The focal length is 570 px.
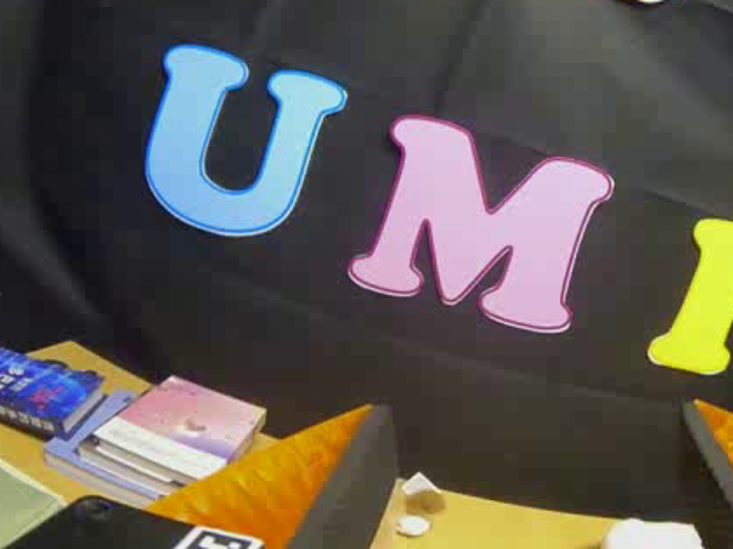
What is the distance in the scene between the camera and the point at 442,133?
872 mm

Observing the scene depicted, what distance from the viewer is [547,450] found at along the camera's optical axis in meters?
0.926

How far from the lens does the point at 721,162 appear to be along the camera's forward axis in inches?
31.88

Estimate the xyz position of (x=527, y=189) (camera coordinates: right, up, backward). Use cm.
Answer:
(25.1, 15.3, -86.3)

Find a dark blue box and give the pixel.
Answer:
(13,382)

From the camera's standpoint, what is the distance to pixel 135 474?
639mm

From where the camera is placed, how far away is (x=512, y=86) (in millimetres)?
849

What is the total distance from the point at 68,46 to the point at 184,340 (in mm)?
693

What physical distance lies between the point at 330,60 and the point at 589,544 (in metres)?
0.962

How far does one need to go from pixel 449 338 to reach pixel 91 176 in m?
0.747

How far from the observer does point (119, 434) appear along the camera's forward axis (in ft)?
2.164

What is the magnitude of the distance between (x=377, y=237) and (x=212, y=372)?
1.381ft

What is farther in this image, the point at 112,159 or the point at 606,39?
the point at 112,159

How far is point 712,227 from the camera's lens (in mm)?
826

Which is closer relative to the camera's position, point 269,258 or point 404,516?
point 404,516

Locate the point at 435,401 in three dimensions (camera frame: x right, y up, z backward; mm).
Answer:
(104, -246, -941)

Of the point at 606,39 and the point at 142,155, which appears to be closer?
the point at 606,39

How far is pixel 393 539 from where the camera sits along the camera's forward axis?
70.3cm
